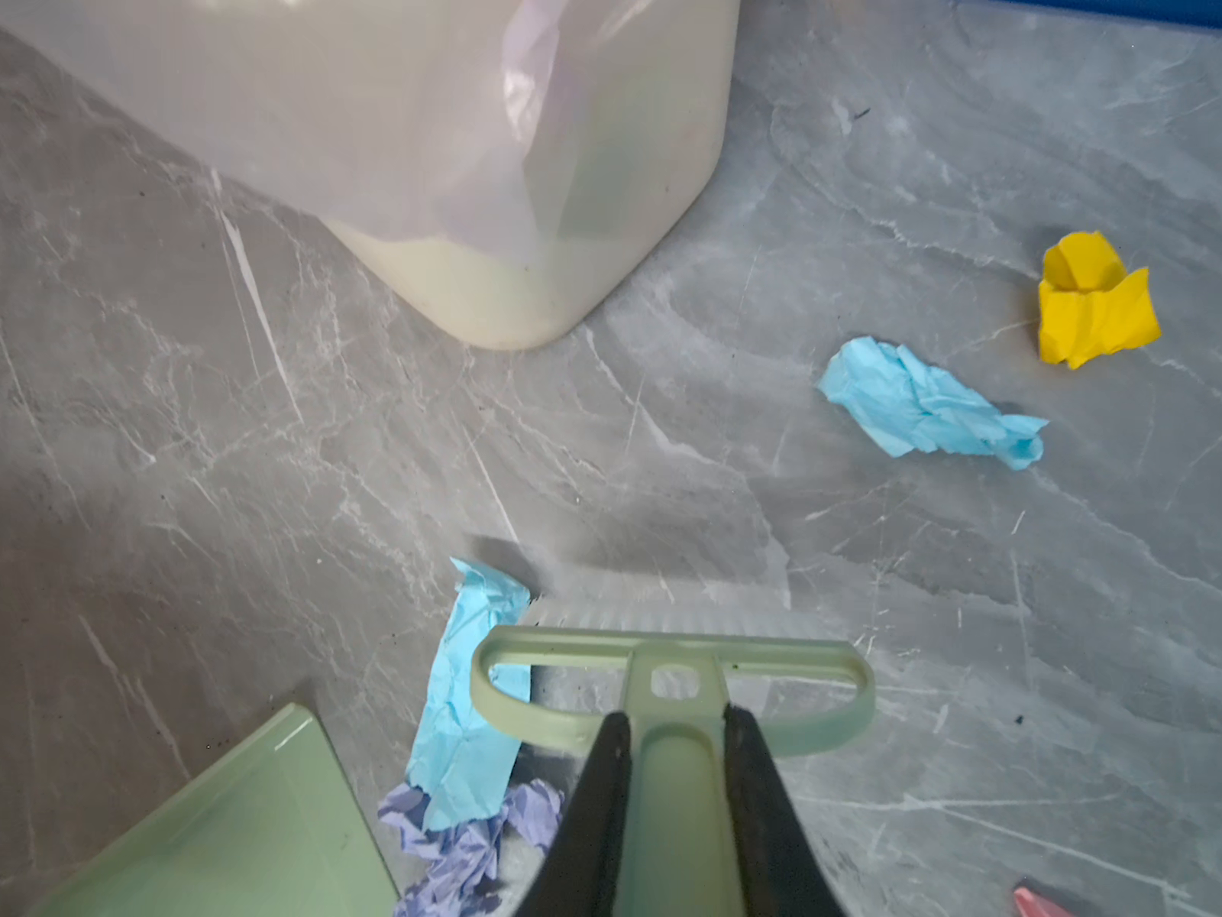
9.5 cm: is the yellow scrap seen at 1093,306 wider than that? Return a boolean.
false

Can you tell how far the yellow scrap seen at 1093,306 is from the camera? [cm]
22.4 cm

